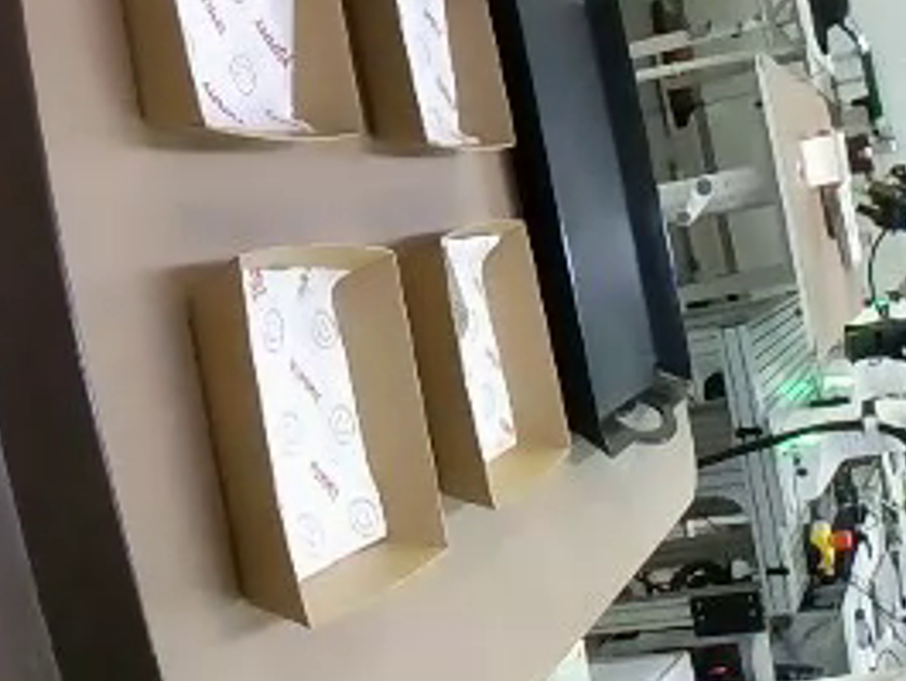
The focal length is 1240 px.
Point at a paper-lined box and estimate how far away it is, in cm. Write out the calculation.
Pixel: (319, 415)
Endpoints: (285, 249), (353, 606)
Size in the image = √((353 - 285)² + (606 - 249)²) = 363 px
True size ≈ 15.3 cm
Depth = focal length · true size / size in the image = 1240 · 15.3 / 363 = 52.3 cm
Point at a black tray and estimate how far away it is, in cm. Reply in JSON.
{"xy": [562, 32], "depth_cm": 94.3}
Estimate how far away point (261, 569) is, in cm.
45.6
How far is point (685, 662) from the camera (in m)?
2.59
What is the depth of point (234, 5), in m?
0.51
